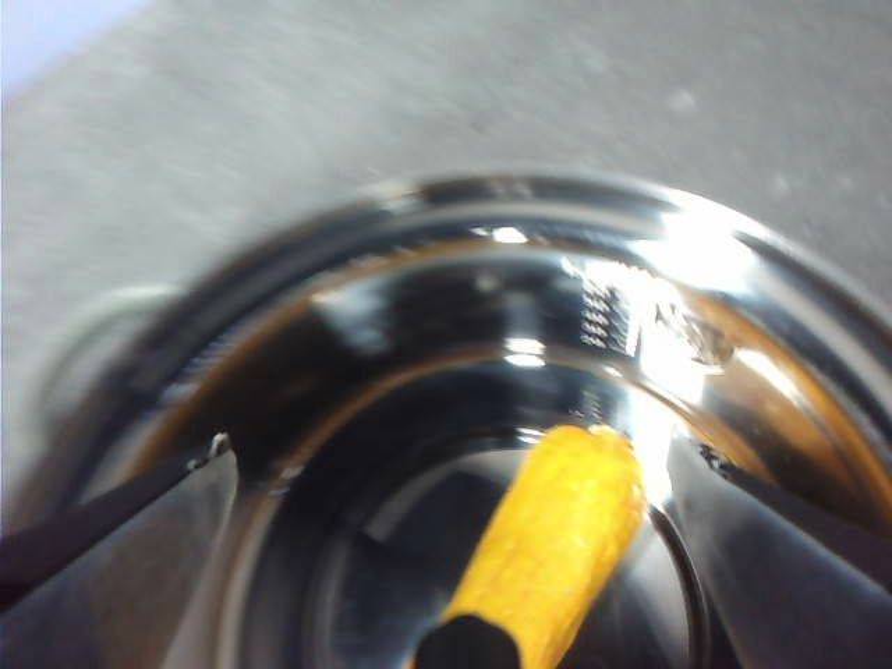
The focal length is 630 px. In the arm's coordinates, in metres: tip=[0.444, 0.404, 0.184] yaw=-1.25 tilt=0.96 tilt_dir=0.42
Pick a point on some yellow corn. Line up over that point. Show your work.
Yellow corn: at (558, 545)
Going straight down, the gripper lands at: (485, 540)
Offset right in the picture ~ 0.021 m
Offset up in the picture ~ -0.003 m
Picture right, in the arm's axes = (cos(yaw), sin(yaw)) = (cos(-1.25), sin(-1.25)) = (0.315, -0.949)
Picture up, in the arm's axes = (-sin(yaw), cos(yaw)) = (0.949, 0.315)
Move = offset right * picture right + offset up * picture up = 0.021 * (0.315, -0.949) + (-0.003) * (0.949, 0.315) = (0.004, -0.021) m
New position = tip + move = (0.444, 0.404) + (0.004, -0.021) = (0.448, 0.383) m
Distance to move = sqrt(0.004**2 + (-0.021)**2) = 0.021 m
Lined up to begin with (within 0.02 m)? 0.021 >= 0.02, so no
